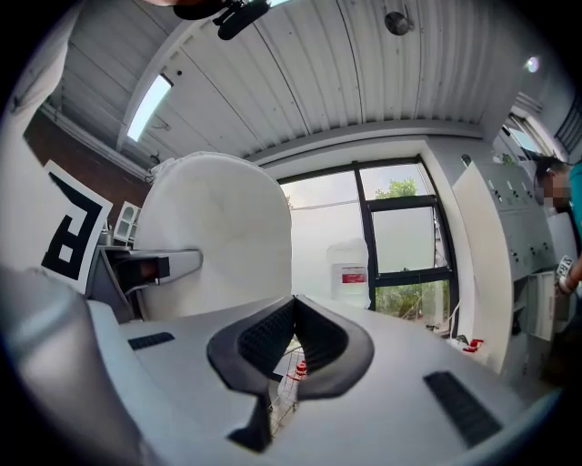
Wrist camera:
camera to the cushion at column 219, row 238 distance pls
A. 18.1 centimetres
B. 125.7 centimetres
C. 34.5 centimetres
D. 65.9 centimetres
A
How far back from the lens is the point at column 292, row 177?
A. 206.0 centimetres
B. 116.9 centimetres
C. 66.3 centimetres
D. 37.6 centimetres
A
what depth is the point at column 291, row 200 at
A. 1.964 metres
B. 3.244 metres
A
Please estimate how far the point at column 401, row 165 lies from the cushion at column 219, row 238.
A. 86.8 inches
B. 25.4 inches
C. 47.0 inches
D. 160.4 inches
A
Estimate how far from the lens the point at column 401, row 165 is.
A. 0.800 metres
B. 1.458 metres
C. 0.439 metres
B
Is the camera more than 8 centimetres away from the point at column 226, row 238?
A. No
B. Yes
B
